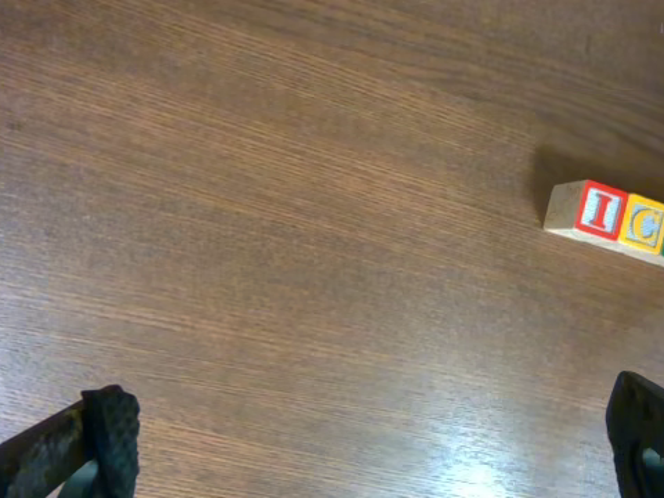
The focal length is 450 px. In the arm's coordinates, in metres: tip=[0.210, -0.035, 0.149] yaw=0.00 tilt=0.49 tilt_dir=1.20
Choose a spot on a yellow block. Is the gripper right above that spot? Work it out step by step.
Yellow block: pixel (645, 219)
Where the gripper would land: (302, 307)
Error right in the image ≈ 0.197 m
Error up in the image ≈ 0.052 m
Image right, in the arm's axes = (cos(yaw), sin(yaw)) = (cos(0.00), sin(0.00)) = (1.000, 0.000)
Image up, in the arm's axes = (-sin(yaw), cos(yaw)) = (0.000, 1.000)
Move = error right × image right + error up × image up = 0.197 × (1.000, 0.000) + 0.052 × (0.000, 1.000) = (0.197, 0.052) m
New position = tip + move = (0.210, -0.035) + (0.197, 0.052) = (0.407, 0.017) m
Length of the move = √(0.197² + 0.052²) = 0.204 m
Lined up (within 0.02 m)? 0.204 ≥ 0.02, so no
